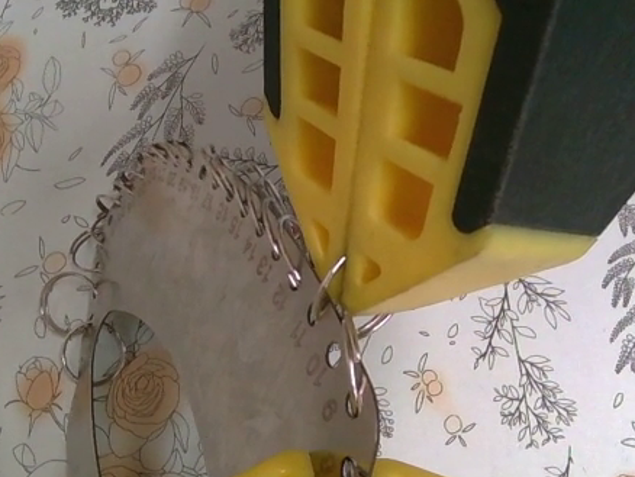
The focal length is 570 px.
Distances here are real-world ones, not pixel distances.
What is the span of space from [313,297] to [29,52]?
0.230 meters

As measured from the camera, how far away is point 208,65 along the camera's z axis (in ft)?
0.821

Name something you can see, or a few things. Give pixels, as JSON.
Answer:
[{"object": "keyring", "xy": [212, 292]}]

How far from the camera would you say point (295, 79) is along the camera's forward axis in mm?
90

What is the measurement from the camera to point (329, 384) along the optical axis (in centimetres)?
9.6

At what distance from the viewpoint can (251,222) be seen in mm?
124

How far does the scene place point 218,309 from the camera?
0.130 meters

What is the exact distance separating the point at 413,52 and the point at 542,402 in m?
0.141

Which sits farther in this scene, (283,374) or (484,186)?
(283,374)

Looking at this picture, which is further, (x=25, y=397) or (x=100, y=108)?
(x=100, y=108)

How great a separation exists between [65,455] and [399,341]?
0.119 metres

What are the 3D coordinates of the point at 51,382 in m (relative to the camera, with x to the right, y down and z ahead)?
(-0.095, 0.051, 0.199)

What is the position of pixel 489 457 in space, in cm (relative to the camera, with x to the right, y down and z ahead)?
(5.4, 6.8, 17.0)

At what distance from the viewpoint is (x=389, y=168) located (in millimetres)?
81

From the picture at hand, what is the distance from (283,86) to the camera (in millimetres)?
93

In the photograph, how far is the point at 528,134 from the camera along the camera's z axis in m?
0.062

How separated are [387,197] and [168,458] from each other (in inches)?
5.49

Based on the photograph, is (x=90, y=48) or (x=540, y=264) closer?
(x=540, y=264)
